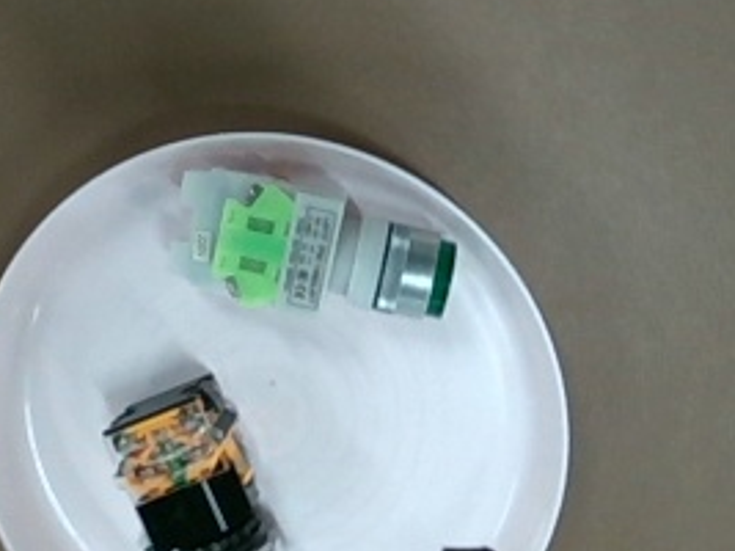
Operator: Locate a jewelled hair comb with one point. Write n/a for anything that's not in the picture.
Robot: n/a
Operator: Can the camera see the switch right now?
Robot: yes
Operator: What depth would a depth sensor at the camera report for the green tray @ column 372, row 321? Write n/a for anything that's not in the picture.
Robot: n/a
